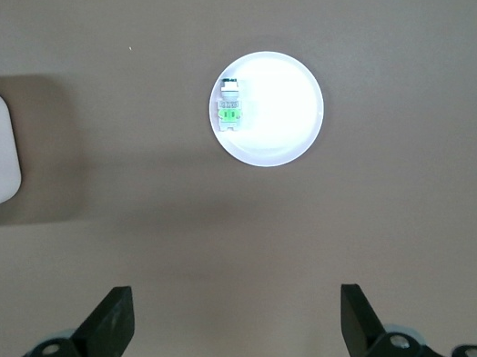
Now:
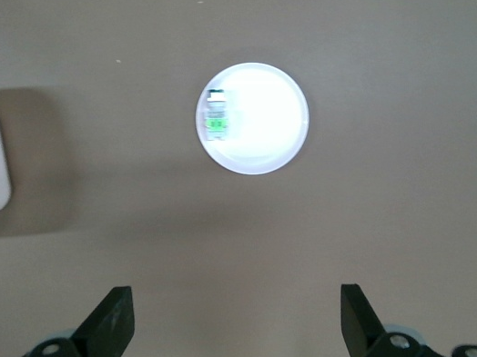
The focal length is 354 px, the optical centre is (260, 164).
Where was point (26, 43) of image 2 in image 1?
[37, 28]
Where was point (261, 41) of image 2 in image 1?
[277, 29]
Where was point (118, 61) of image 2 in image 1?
[130, 48]
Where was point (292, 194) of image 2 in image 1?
[305, 187]
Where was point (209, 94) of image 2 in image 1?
[223, 83]
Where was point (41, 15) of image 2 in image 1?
[52, 0]
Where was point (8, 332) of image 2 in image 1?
[19, 319]
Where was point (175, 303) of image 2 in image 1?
[184, 295]
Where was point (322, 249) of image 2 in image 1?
[335, 243]
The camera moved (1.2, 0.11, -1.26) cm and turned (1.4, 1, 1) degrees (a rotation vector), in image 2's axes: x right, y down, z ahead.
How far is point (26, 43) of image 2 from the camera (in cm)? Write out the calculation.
Match in image 1: (37, 28)
Lens distortion: small
With the camera's turn undone = (37, 28) rotated by (-1.4, -1, -1) degrees = (28, 40)
Parallax in y = 40 - 43 = -3 px, too small to triangulate
Depth ~ 58.0 cm
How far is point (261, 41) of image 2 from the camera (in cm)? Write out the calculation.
Match in image 1: (277, 29)
Lens distortion: small
With the camera's turn undone = (277, 29) rotated by (-1.4, -1, -1) degrees = (268, 39)
Parallax in x = 268 - 261 = 7 px, too small to triangulate
Depth ~ 58.2 cm
